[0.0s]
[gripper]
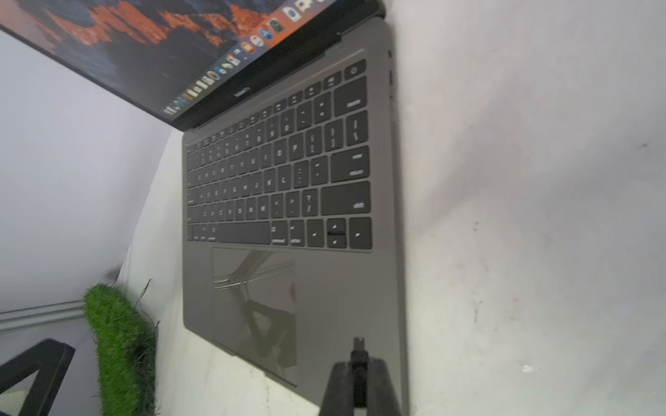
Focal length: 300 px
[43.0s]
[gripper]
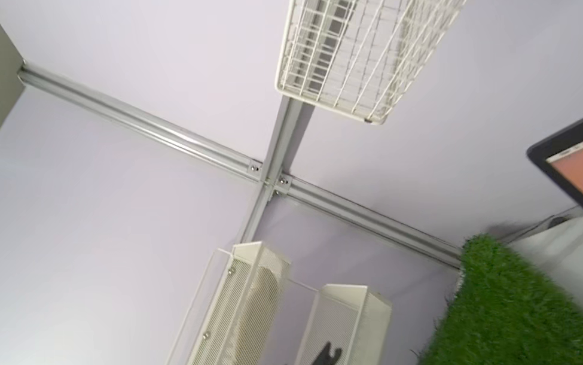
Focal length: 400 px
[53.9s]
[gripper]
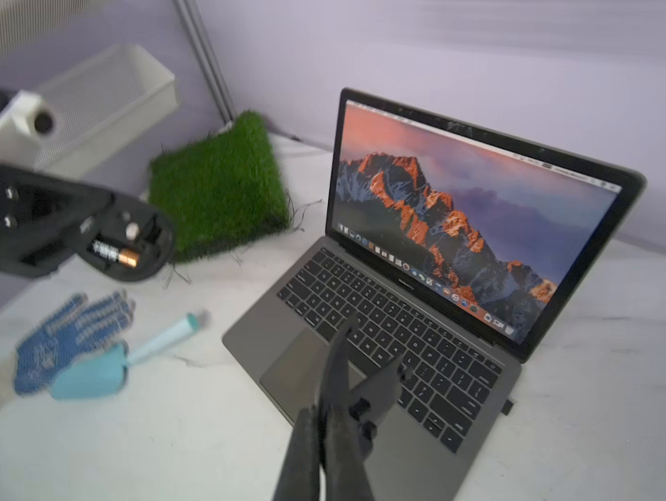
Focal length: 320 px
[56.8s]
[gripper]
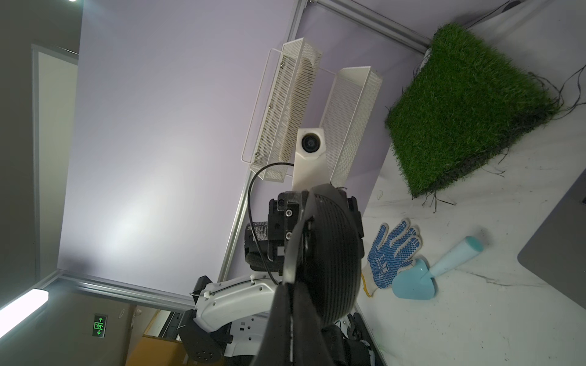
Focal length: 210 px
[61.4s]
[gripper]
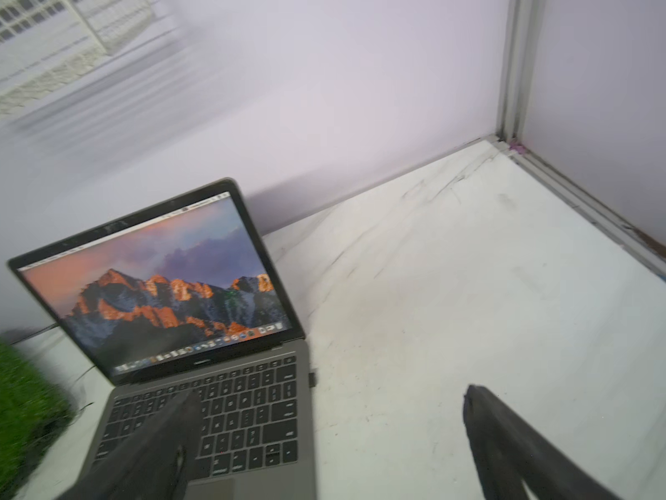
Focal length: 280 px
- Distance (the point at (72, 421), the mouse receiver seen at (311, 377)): 37.4 cm
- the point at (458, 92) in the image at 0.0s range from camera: 14.0 cm
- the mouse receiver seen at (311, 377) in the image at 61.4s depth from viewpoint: 33.1 cm
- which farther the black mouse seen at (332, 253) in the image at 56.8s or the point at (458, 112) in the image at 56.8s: The point at (458, 112) in the image at 56.8s
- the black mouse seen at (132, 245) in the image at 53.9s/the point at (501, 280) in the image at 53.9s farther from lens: The point at (501, 280) in the image at 53.9s
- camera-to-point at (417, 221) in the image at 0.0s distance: 15.6 cm
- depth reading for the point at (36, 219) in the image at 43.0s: 70.5 cm
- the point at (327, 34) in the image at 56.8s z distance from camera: 61.4 cm
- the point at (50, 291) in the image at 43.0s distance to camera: 66.7 cm
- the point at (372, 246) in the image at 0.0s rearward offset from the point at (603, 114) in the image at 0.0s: 6.7 cm
